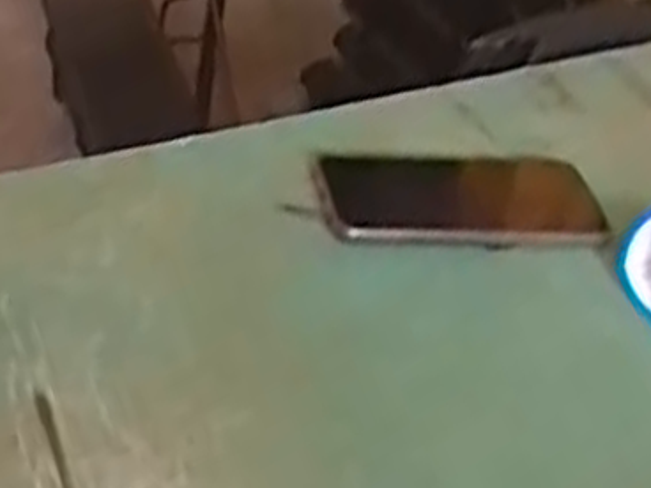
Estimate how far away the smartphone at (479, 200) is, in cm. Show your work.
Opposite edges: (319, 200), (598, 202)
Real size across the view ~ 16.5 cm
Apparent size = sqrt((598 - 319)**2 + (202 - 200)**2) = 279 px
Focal length ~ 1270 px
Distance = focal length * real size / apparent size = 1270 * 16.5 / 279 = 75.1 cm
